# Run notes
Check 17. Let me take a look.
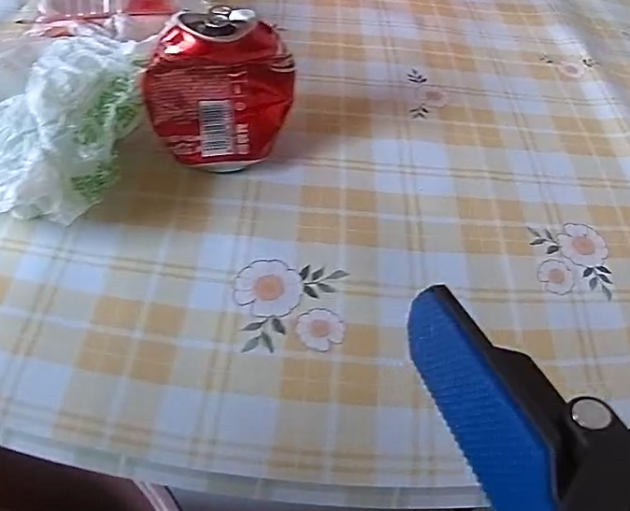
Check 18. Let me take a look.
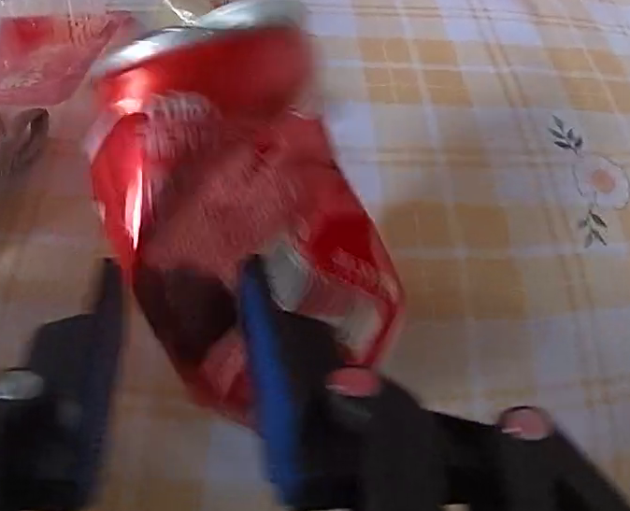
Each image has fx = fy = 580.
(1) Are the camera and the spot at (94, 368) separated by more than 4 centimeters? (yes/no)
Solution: yes
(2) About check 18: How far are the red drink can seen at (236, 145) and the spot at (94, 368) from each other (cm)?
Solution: around 5.6 centimeters
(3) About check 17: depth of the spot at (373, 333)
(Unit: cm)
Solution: around 31.1 centimeters
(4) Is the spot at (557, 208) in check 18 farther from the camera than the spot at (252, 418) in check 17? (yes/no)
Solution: no
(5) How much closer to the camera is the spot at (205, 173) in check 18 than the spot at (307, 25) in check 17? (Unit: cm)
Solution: 40.0 centimeters
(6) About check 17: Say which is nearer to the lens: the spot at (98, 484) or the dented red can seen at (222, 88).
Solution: the dented red can seen at (222, 88)
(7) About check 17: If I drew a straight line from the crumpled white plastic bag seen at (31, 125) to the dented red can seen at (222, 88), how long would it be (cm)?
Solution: around 12.4 centimeters
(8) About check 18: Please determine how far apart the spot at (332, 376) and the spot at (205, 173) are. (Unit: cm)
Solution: around 5.0 centimeters
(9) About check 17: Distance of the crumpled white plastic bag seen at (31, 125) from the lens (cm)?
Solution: around 30.7 centimeters
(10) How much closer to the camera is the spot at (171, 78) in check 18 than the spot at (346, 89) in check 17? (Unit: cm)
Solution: 33.9 centimeters
